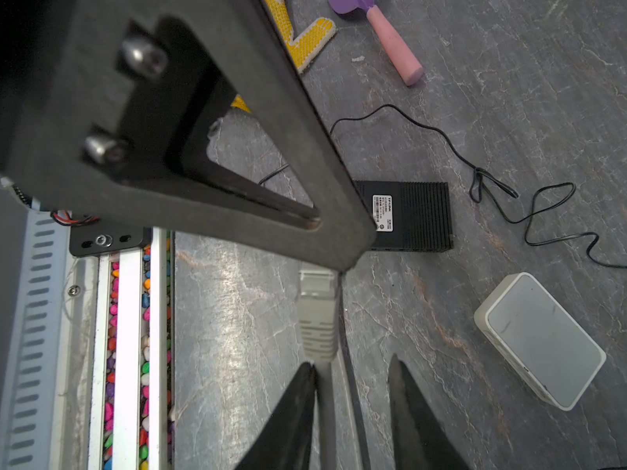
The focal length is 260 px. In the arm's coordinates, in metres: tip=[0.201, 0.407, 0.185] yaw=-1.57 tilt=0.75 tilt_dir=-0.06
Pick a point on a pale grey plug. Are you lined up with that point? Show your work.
Pale grey plug: pixel (317, 317)
Going straight down, the gripper lands at: (338, 333)
Error right in the picture ≈ -0.011 m
Error up in the picture ≈ 0.020 m
Picture right, in the arm's axes = (cos(yaw), sin(yaw)) = (cos(-1.57), sin(-1.57)) = (0.001, -1.000)
Picture up, in the arm's axes = (-sin(yaw), cos(yaw)) = (1.000, 0.001)
Move = error right * picture right + error up * picture up = -0.011 * (0.001, -1.000) + 0.020 * (1.000, 0.001) = (0.020, 0.011) m
Goal = tip + move = (0.201, 0.407) + (0.020, 0.011) = (0.221, 0.418) m
Length of the move = sqrt(0.020^2 + 0.011^2) = 0.023 m
Lined up (within 0.02 m)? 0.023 >= 0.02, so no
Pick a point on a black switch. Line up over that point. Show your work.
Black switch: pixel (415, 216)
Going straight down, the gripper lands at: (338, 333)
Error right in the picture ≈ 0.077 m
Error up in the picture ≈ 0.107 m
Picture right, in the arm's axes = (cos(yaw), sin(yaw)) = (cos(-1.57), sin(-1.57)) = (0.001, -1.000)
Picture up, in the arm's axes = (-sin(yaw), cos(yaw)) = (1.000, 0.001)
Move = error right * picture right + error up * picture up = 0.077 * (0.001, -1.000) + 0.107 * (1.000, 0.001) = (0.107, -0.077) m
Goal = tip + move = (0.201, 0.407) + (0.107, -0.077) = (0.308, 0.330) m
Length of the move = sqrt(0.107^2 + (-0.077)^2) = 0.132 m
Lined up before the move (within 0.02 m)? 0.132 >= 0.02, so no
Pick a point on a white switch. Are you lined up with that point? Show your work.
White switch: pixel (542, 338)
Going straight down, the gripper lands at: (338, 333)
Error right in the picture ≈ 0.192 m
Error up in the picture ≈ -0.003 m
Picture right, in the arm's axes = (cos(yaw), sin(yaw)) = (cos(-1.57), sin(-1.57)) = (0.001, -1.000)
Picture up, in the arm's axes = (-sin(yaw), cos(yaw)) = (1.000, 0.001)
Move = error right * picture right + error up * picture up = 0.192 * (0.001, -1.000) + (-0.003) * (1.000, 0.001) = (-0.003, -0.192) m
Goal = tip + move = (0.201, 0.407) + (-0.003, -0.192) = (0.198, 0.215) m
Length of the move = sqrt((-0.003)^2 + (-0.192)^2) = 0.192 m
Lined up (within 0.02 m)? 0.192 >= 0.02, so no
